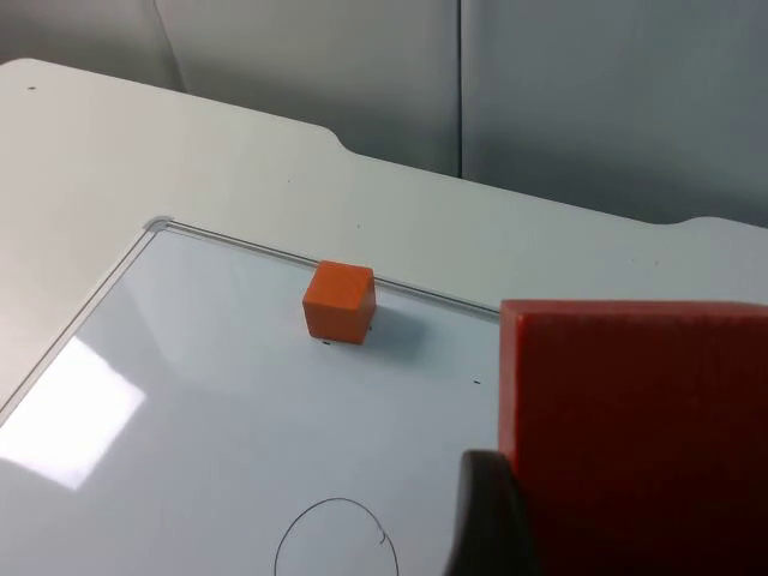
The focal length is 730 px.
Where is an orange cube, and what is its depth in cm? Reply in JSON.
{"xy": [340, 299], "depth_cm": 60.9}
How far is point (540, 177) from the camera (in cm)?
80.5
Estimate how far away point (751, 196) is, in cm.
71.1
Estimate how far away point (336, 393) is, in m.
0.616
